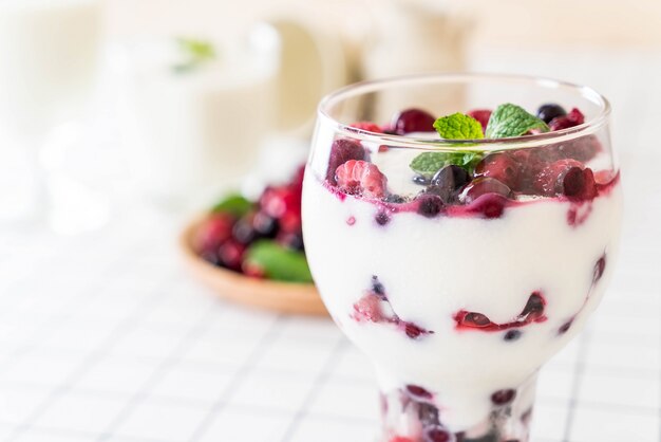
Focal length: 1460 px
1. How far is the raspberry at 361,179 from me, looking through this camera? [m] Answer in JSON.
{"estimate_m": 0.424}
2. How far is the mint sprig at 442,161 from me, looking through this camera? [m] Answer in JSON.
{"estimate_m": 0.411}
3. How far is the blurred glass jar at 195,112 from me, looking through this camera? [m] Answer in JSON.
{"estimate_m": 0.781}
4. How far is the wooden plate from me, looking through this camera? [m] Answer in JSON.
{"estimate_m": 0.605}
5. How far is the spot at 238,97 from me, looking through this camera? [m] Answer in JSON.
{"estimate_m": 0.793}
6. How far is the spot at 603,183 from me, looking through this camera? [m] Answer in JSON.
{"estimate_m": 0.429}
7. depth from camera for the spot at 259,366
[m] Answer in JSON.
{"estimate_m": 0.567}
